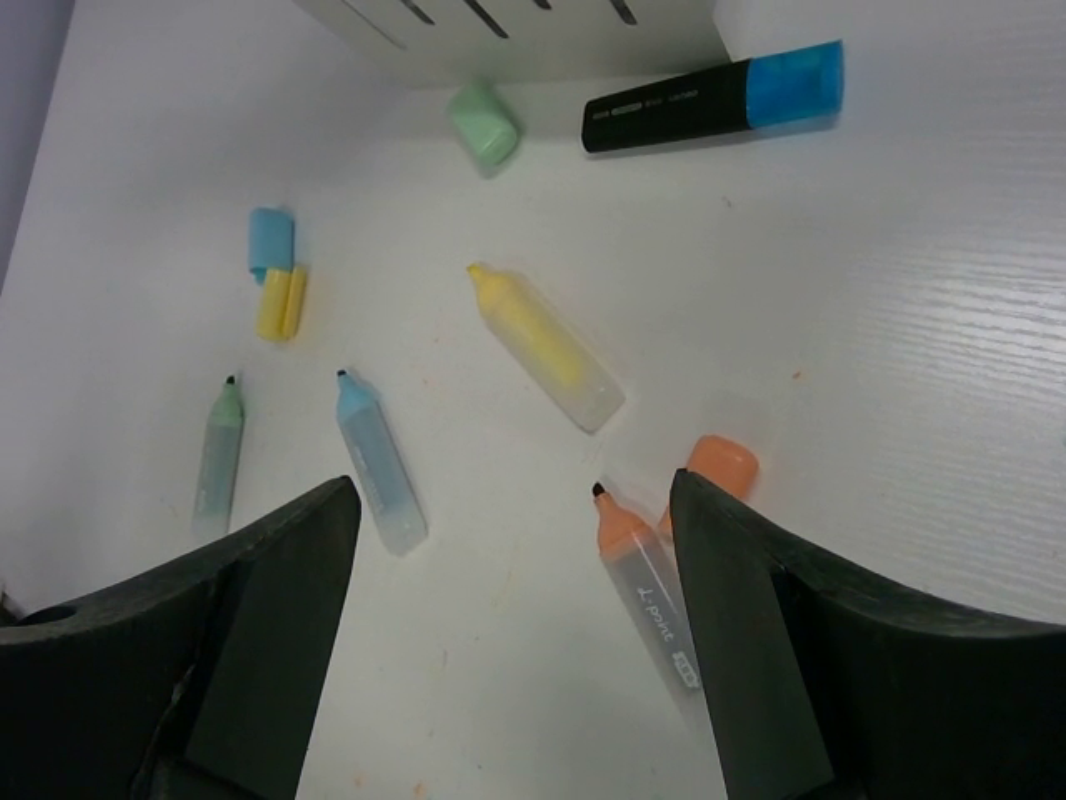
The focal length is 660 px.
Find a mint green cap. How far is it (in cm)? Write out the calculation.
Pixel: (483, 125)
Edge pixels: (462, 141), (509, 110)
Apparent size = sqrt((509 - 462)**2 + (141 - 110)**2) = 56 px
True size ~ 2.7 cm
Depth = focal length * true size / apparent size = 660 * 2.7 / 56 = 31.8 cm
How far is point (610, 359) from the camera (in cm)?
27.8
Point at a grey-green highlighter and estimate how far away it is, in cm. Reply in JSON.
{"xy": [217, 459], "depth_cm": 38.9}
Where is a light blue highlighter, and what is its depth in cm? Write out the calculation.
Pixel: (382, 484)
Edge pixels: (355, 468), (399, 451)
Apparent size = sqrt((399 - 355)**2 + (468 - 451)**2) = 47 px
True size ~ 2.4 cm
Depth = focal length * true size / apparent size = 660 * 2.4 / 47 = 33.7 cm
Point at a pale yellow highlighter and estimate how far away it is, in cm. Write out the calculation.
Pixel: (542, 350)
Edge pixels: (518, 362), (562, 322)
Apparent size = sqrt((562 - 518)**2 + (362 - 322)**2) = 59 px
True size ~ 2.7 cm
Depth = focal length * true size / apparent size = 660 * 2.7 / 59 = 30.2 cm
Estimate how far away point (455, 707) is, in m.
0.294
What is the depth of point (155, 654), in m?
0.071
